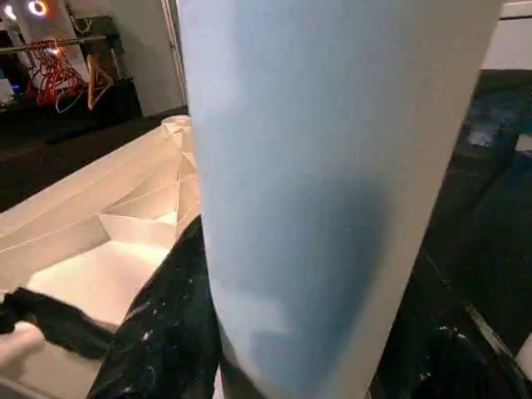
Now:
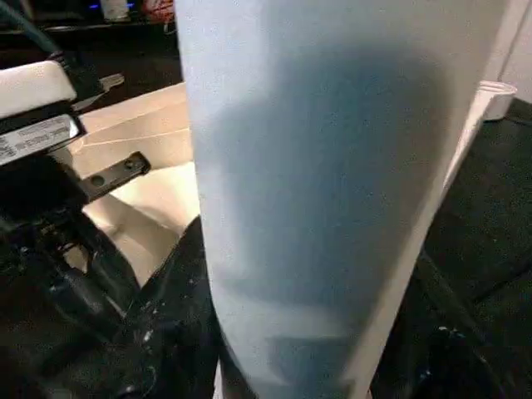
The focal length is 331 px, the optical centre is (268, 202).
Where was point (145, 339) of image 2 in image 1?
on the gripper
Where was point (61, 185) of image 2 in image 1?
out of view
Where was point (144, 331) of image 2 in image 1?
on the gripper
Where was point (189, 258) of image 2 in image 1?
on the gripper
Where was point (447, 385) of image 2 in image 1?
on the gripper
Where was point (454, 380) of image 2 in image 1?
on the gripper
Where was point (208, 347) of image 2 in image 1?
on the gripper
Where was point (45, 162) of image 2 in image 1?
out of view
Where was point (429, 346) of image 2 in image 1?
on the gripper
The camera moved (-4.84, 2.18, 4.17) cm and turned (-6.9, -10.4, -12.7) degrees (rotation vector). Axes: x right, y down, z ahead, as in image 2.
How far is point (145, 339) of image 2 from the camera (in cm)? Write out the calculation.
Match in image 1: it moves with the camera, so can't triangulate
Estimated depth ≈ 5.4 cm
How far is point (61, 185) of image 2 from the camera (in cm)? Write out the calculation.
Match in image 1: out of view, so can't triangulate
Estimated depth ≈ 17.1 cm
